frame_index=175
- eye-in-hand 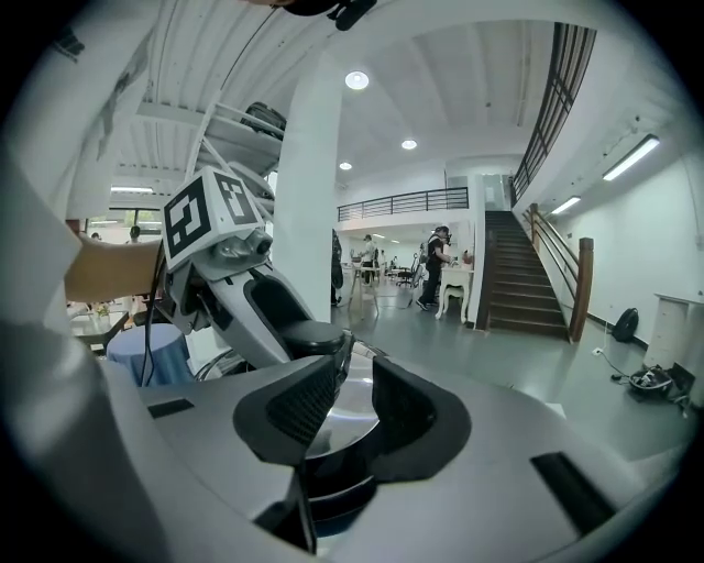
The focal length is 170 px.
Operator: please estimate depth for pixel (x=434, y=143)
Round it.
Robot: Around 494 centimetres
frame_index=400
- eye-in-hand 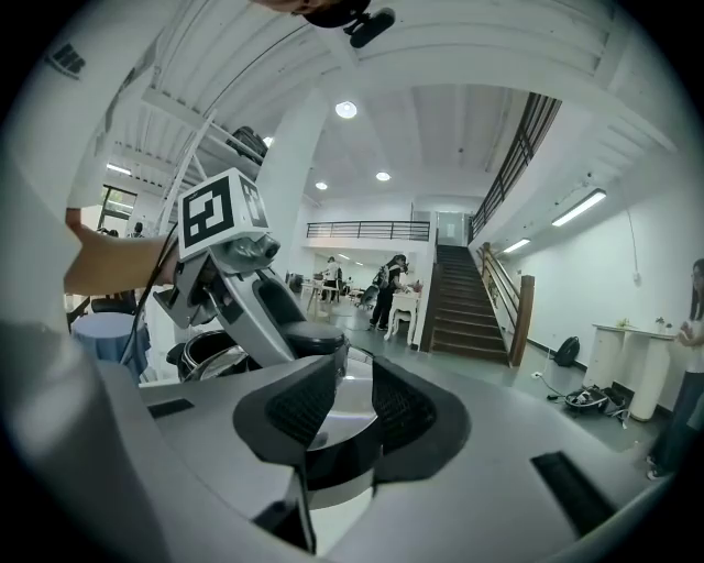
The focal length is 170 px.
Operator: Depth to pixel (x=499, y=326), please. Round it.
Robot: Around 227 centimetres
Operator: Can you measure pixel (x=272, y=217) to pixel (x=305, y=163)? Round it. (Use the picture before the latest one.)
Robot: Around 34 centimetres
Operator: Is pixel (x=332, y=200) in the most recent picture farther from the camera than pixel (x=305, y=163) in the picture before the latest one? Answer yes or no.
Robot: Yes
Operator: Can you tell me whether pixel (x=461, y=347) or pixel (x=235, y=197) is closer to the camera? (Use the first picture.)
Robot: Pixel (x=235, y=197)
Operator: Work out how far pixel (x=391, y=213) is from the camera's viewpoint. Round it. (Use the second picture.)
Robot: Around 680 centimetres
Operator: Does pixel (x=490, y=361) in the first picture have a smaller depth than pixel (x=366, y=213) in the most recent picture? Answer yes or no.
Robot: Yes
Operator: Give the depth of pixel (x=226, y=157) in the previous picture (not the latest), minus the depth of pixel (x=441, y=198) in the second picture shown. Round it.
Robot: -521 centimetres
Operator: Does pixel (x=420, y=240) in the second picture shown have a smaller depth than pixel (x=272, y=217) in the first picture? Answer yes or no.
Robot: No
